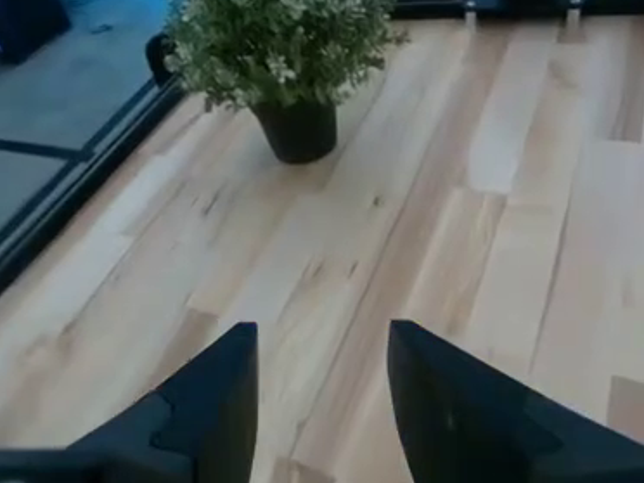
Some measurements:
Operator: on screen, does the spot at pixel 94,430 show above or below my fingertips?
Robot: below
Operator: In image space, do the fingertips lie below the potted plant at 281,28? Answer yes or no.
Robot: yes
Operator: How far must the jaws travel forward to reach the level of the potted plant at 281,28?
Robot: 34.2 centimetres
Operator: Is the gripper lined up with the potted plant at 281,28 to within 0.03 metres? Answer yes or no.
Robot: no
